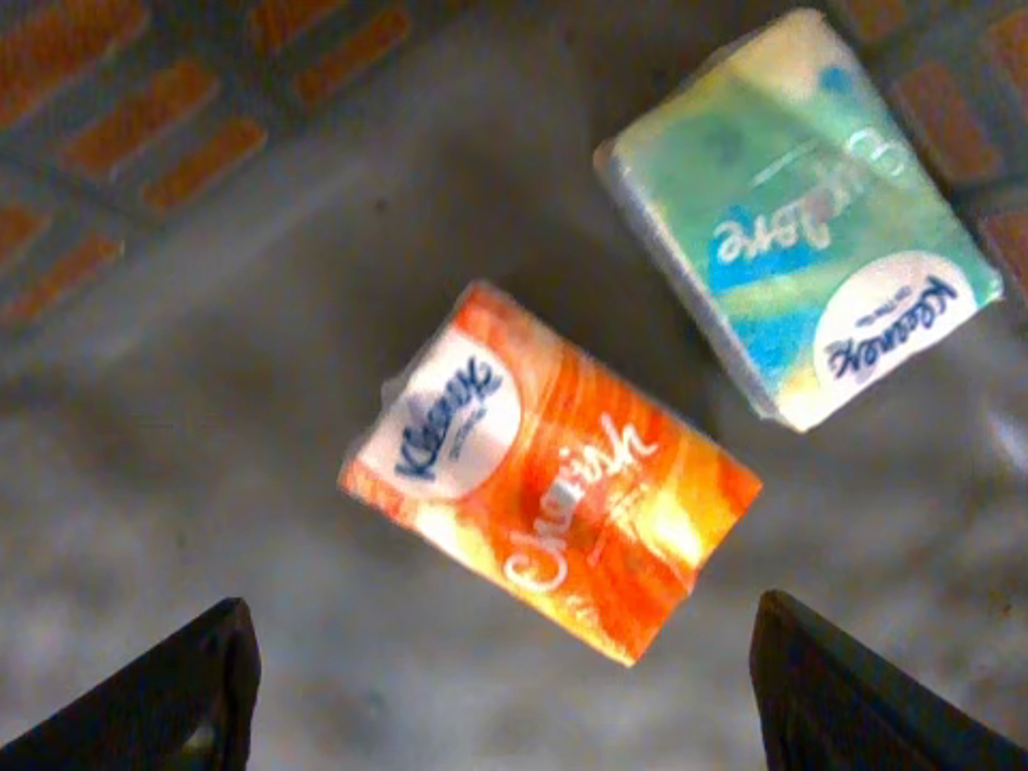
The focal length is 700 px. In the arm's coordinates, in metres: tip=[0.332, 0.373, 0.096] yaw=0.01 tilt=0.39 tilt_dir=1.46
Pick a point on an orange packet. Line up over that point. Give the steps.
Orange packet: pixel (523, 461)
Going straight down, the gripper lands at: (492, 542)
Gap right in the image ≈ 0.006 m
Gap up in the image ≈ 0.016 m
Image right, in the arm's axes = (cos(yaw), sin(yaw)) = (cos(0.01), sin(0.01)) = (1.000, 0.010)
Image up, in the arm's axes = (-sin(yaw), cos(yaw)) = (-0.010, 1.000)
Move = gap right × image right + gap up × image up = 0.006 × (1.000, 0.010) + 0.016 × (-0.010, 1.000) = (0.006, 0.016) m
New position = tip + move = (0.332, 0.373) + (0.006, 0.016) = (0.338, 0.389) m
Distance to move = √(0.006² + 0.016²) = 0.017 m
Already lined up (within 0.02 m)? 0.017 < 0.02, so yes
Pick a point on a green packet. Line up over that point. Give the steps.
Green packet: pixel (814, 249)
Going straight down, the gripper lands at: (492, 542)
Gap right in the image ≈ 0.065 m
Gap up in the image ≈ 0.058 m
Image right, in the arm's axes = (cos(yaw), sin(yaw)) = (cos(0.01), sin(0.01)) = (1.000, 0.010)
Image up, in the arm's axes = (-sin(yaw), cos(yaw)) = (-0.010, 1.000)
Move = gap right × image right + gap up × image up = 0.065 × (1.000, 0.010) + 0.058 × (-0.010, 1.000) = (0.064, 0.059) m
New position = tip + move = (0.332, 0.373) + (0.064, 0.059) = (0.396, 0.432) m
Distance to move = √(0.064² + 0.059²) = 0.087 m
Already lined up (within 0.02 m)? 0.087 ≥ 0.02, so no
